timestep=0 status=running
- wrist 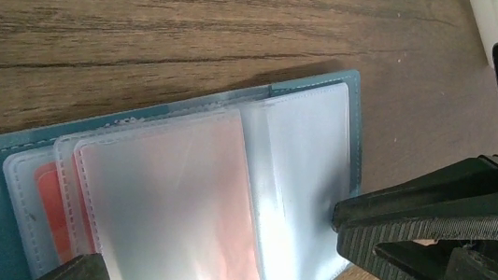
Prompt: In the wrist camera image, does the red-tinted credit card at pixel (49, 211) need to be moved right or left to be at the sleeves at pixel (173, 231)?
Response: right

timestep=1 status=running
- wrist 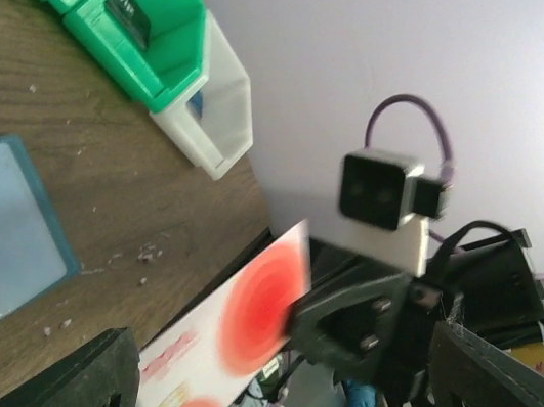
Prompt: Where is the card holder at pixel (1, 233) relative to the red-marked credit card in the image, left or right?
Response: left

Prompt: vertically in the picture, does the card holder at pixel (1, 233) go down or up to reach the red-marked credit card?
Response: down

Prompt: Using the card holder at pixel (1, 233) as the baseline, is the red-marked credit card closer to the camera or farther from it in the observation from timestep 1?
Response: closer

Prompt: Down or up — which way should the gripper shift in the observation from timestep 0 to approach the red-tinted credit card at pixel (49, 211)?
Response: up

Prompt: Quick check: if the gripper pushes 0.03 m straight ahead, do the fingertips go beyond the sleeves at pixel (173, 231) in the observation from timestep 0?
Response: yes

